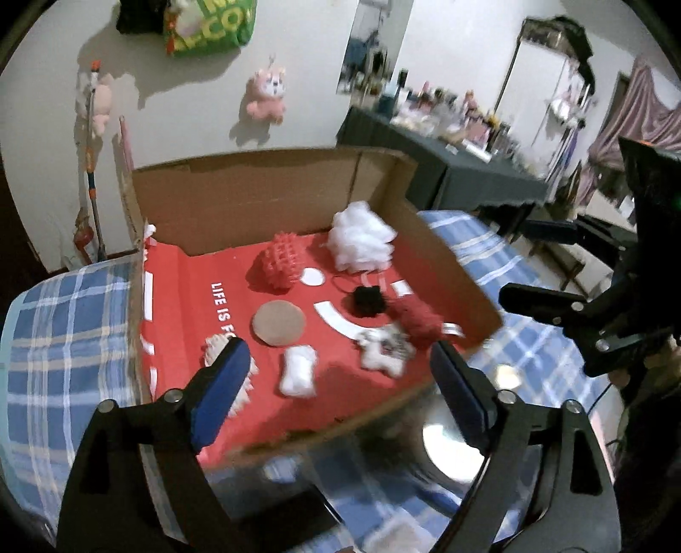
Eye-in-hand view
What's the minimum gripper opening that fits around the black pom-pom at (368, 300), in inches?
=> Around 1.7 inches across.
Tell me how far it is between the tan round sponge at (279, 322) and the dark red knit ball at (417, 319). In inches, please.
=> About 6.0 inches apart.
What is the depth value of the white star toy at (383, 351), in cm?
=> Somewhere near 26.9 centimetres.
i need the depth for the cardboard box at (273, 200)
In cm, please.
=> I'd say 31.7 centimetres.
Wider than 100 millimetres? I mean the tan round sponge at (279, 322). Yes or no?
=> no
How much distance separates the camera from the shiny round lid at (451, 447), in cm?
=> Somewhere near 10.9 centimetres.
